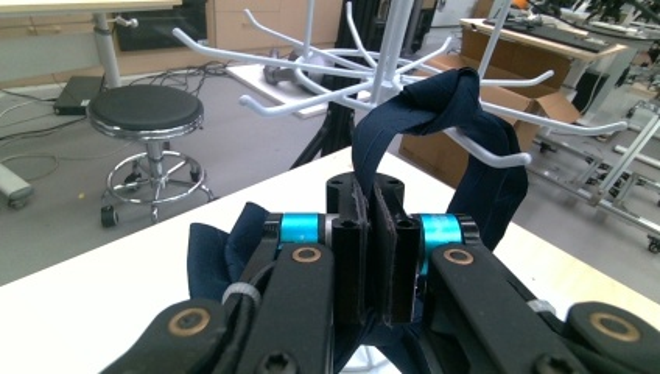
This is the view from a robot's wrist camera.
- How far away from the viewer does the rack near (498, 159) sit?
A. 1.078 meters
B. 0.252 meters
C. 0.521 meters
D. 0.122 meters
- D.
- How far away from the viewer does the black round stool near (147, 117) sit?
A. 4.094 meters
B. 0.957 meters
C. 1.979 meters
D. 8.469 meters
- B.
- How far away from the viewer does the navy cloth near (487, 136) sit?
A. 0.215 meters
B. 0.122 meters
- B.
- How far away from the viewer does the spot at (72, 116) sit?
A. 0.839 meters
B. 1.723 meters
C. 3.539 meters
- B.
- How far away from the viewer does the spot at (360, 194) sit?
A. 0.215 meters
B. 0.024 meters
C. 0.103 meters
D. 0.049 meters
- C.
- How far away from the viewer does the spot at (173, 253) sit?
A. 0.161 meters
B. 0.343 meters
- B.
